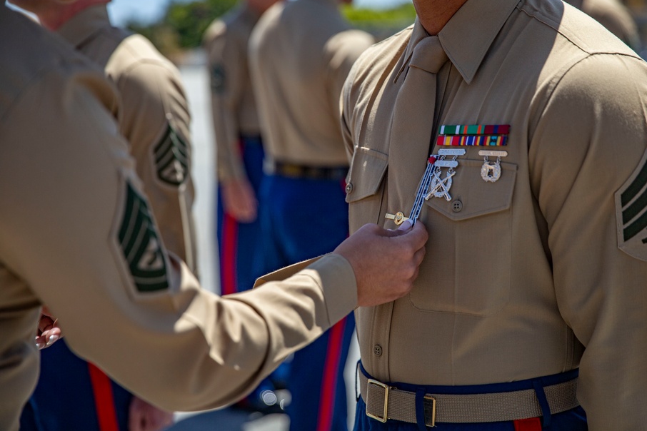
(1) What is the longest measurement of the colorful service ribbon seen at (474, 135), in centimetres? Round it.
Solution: 8 cm.
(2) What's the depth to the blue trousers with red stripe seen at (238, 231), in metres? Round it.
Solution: 3.19 m.
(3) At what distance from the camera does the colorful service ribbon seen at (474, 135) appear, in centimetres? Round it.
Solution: 134 cm.
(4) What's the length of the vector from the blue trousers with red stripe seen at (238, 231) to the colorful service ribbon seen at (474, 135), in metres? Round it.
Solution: 1.91 m.
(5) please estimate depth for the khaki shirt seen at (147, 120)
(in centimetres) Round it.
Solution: 181 cm.
